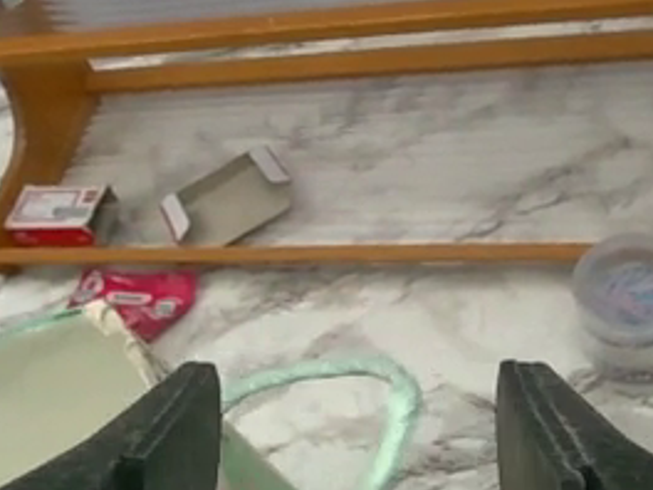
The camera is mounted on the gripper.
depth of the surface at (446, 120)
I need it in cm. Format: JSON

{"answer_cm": 64.5}

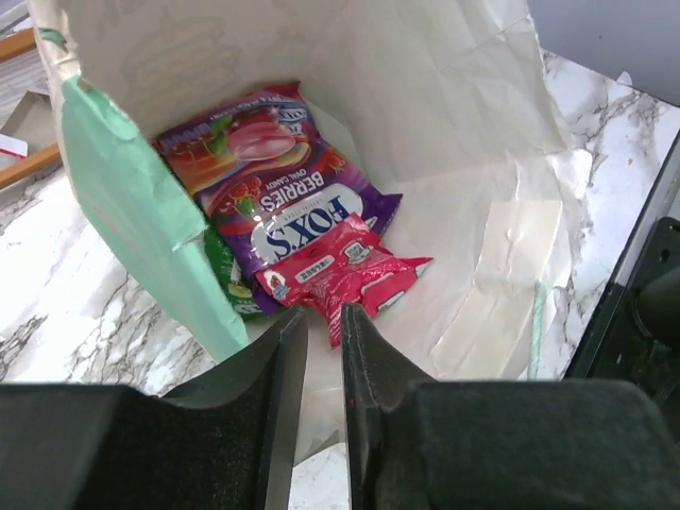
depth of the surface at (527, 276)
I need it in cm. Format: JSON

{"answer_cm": 18.3}

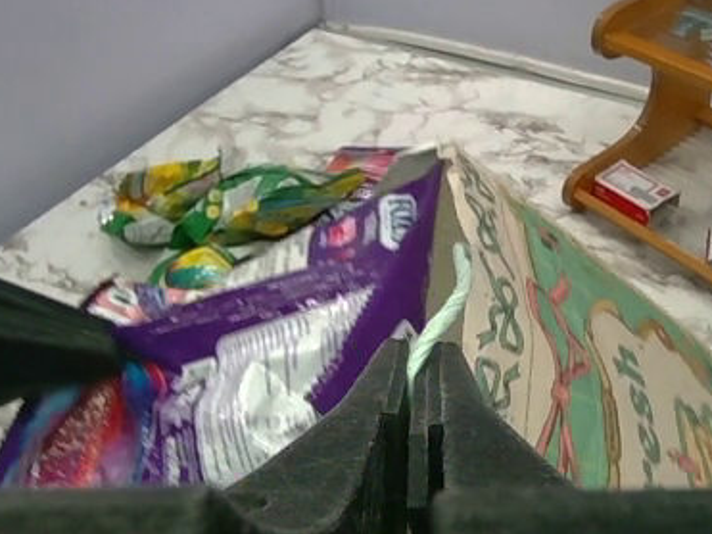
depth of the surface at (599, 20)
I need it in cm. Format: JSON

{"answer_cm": 56.2}

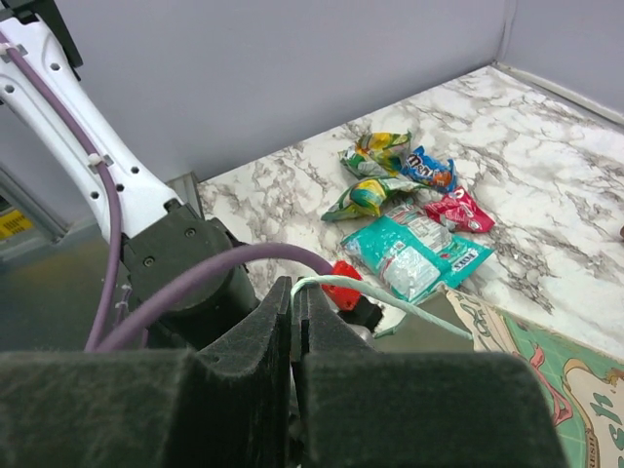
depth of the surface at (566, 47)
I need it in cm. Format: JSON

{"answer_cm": 71.3}

